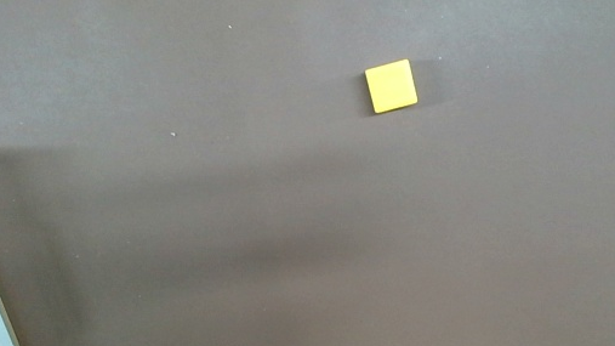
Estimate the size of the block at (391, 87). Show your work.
True size: about 4.9 cm
Edges: (386, 65), (397, 108)
Size in the image = sqrt((397 - 386)^2 + (108 - 65)^2) = 44 px
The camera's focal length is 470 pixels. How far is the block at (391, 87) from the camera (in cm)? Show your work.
Depth = focal length * true size / size in the image = 470 * 4.9 / 44 = 52.3 cm
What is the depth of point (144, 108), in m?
0.589
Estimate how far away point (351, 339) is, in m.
0.666
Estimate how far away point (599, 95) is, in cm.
56.4
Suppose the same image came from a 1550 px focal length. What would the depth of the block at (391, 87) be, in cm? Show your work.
Depth = focal length * true size / size in the image = 1550 * 4.9 / 44 = 172.6 cm
